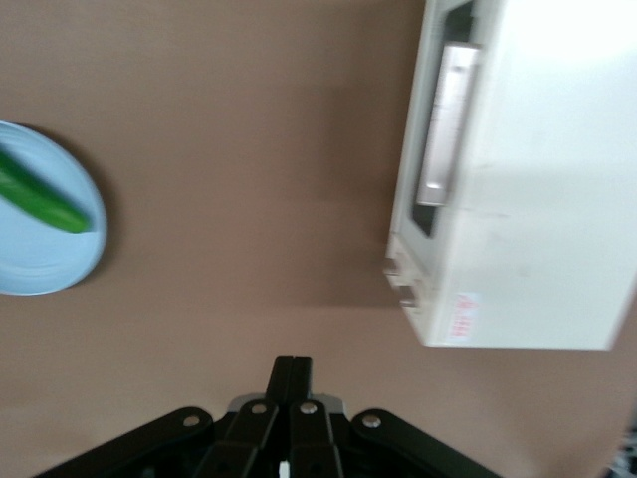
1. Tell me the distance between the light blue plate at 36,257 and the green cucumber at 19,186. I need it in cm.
11.2 cm
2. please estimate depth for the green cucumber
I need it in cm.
44.1 cm
